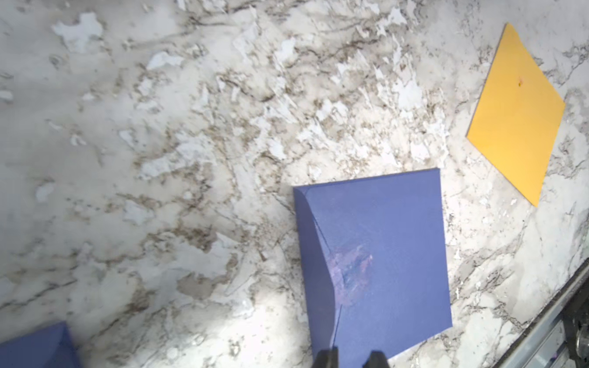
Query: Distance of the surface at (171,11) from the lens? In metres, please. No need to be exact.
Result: 0.14 metres
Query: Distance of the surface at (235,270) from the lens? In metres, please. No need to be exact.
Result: 0.15 metres
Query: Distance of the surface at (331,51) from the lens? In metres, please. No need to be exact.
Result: 0.17 metres
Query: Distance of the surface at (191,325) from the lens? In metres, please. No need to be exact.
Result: 0.14 metres
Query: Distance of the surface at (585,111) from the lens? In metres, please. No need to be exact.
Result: 0.27 metres
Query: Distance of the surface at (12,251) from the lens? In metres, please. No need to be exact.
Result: 0.12 metres
